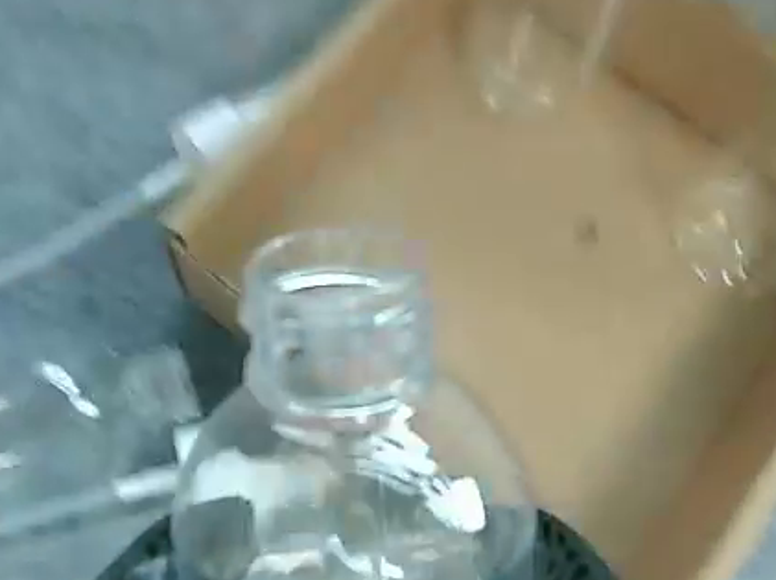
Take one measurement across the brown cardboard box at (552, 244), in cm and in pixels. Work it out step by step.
True size ≈ 12.8 cm
Edge pixels: (461, 380), (716, 3)
Apparent size = √((716 - 461)² + (380 - 3)²) = 455 px
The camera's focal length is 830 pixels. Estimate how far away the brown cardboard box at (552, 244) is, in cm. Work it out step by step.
Distance = focal length · true size / apparent size = 830 · 12.8 / 455 = 23.3 cm
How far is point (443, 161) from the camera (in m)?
0.256
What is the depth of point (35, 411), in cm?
22.2
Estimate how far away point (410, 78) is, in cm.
26.1
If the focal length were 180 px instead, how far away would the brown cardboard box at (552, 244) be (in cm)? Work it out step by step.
Distance = focal length · true size / apparent size = 180 · 12.8 / 455 = 5.1 cm
